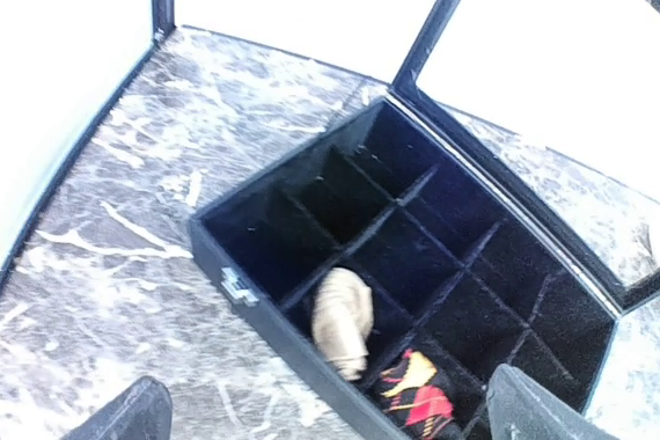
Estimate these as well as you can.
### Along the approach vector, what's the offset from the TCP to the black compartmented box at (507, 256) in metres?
0.262

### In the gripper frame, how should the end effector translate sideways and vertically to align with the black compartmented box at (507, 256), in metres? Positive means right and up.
(0.194, -0.136)

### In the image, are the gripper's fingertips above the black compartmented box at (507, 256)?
no

